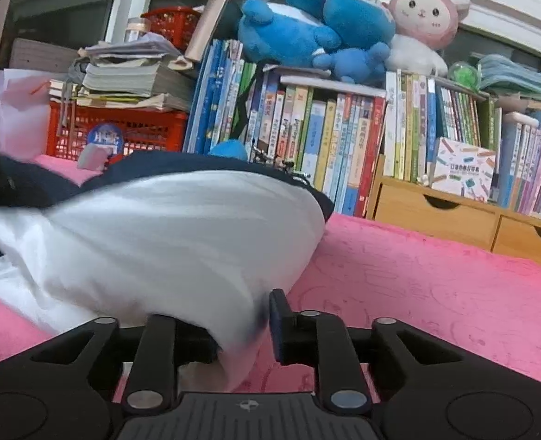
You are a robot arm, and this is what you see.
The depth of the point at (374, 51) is 23 inches.
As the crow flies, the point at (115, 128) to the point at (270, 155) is 13 inches.
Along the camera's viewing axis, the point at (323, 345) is 3 inches out.
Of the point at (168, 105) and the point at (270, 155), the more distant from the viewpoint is the point at (270, 155).
